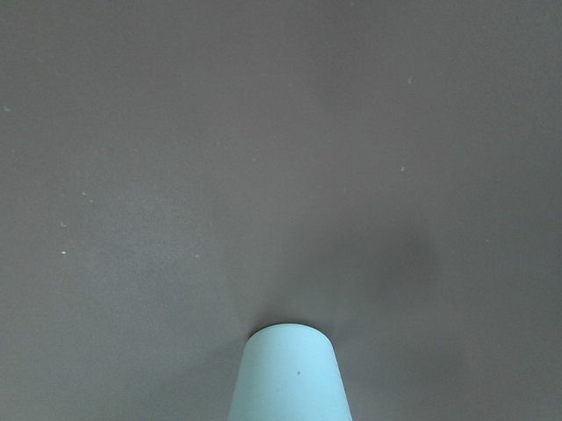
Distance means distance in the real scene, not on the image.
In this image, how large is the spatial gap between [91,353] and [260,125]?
206 mm

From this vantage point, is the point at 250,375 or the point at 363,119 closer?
the point at 363,119

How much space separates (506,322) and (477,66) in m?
0.172

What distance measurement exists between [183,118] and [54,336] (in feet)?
0.610

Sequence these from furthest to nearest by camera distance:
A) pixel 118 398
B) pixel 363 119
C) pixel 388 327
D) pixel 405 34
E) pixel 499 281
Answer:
pixel 118 398
pixel 388 327
pixel 499 281
pixel 363 119
pixel 405 34

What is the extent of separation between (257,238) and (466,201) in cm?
10.6

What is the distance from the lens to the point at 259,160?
187 millimetres

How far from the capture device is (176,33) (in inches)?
6.07

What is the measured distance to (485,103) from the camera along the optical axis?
0.559ft

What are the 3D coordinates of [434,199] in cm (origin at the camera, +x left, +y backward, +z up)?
(-7.5, -20.0, 0.7)

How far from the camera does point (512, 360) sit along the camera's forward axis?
282mm

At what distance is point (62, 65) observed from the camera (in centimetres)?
16.1

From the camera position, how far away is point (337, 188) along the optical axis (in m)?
0.196

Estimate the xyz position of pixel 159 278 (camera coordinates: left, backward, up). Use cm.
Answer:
(7.0, -23.4, -3.8)

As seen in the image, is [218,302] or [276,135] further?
[218,302]

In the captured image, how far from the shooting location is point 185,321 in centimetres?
25.7

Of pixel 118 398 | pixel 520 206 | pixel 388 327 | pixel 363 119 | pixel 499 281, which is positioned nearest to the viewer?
pixel 363 119

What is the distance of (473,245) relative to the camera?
0.218 m

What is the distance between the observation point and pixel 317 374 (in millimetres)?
226

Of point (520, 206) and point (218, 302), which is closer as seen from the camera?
point (520, 206)

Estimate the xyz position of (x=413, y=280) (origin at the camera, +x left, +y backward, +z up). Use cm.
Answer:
(-7.5, -23.4, -3.9)

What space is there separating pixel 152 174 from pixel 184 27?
0.227 feet

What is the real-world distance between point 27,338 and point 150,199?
153mm
